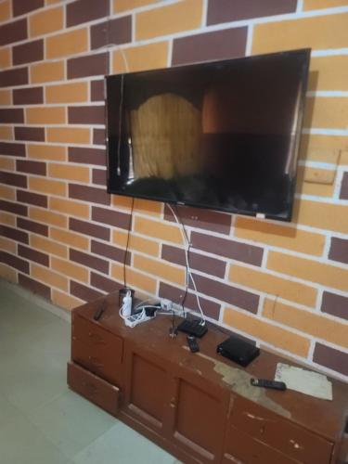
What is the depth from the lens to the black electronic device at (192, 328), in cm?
166.7
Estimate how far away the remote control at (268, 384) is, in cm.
129.2
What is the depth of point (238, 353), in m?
1.489
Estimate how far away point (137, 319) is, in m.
1.711
